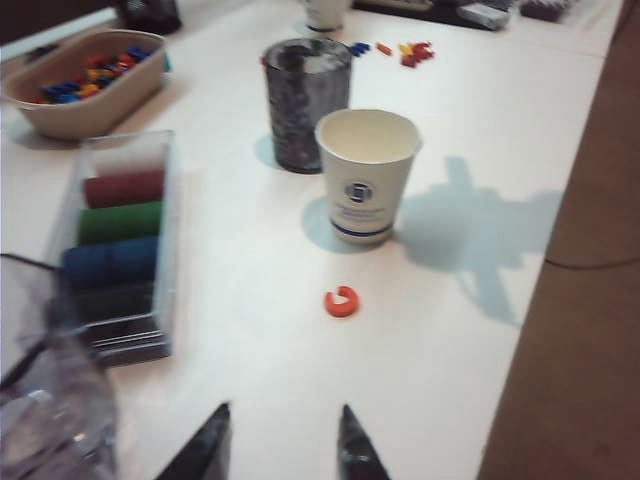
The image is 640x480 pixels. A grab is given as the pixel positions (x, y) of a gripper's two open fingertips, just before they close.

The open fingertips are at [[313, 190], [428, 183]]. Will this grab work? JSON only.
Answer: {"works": true}

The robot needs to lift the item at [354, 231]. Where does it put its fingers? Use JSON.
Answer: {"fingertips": [[306, 165], [428, 172]]}

